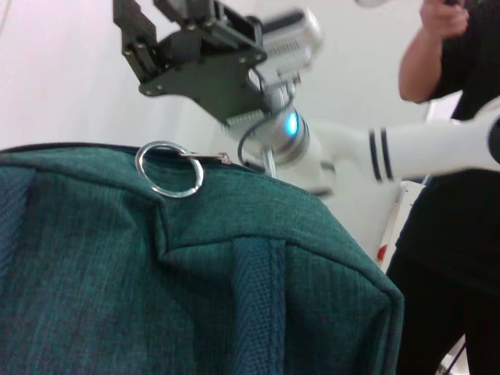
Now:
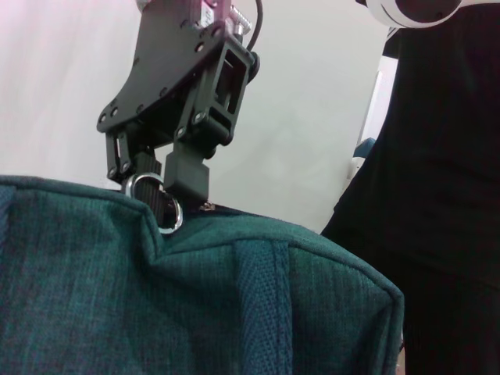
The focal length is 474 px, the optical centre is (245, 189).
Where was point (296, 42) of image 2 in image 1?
[344, 68]
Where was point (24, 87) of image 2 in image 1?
[83, 104]
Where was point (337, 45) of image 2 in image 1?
[385, 71]
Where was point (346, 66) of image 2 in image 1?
[394, 91]
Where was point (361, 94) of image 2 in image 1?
[409, 120]
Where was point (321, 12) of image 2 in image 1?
[370, 39]
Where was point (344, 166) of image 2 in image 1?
[390, 191]
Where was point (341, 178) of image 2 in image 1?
[388, 201]
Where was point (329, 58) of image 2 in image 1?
[376, 84]
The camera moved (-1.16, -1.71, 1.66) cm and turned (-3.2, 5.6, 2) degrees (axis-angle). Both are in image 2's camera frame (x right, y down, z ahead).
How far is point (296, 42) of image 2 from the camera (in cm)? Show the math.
In image 1: (344, 68)
Lens distortion: small
With the camera's turn undone = (344, 68) rotated by (3.2, -5.6, -2) degrees = (293, 39)
Parallax in x = 293 - 296 = -3 px, too small to triangulate
Estimated depth: about 147.1 cm
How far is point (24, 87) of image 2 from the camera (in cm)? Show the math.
In image 1: (83, 104)
Lens distortion: small
With the camera's turn undone = (83, 104) rotated by (3.2, -5.6, -2) degrees = (23, 79)
Parallax in y = 79 - 87 = -8 px, too small to triangulate
Estimated depth: about 71.5 cm
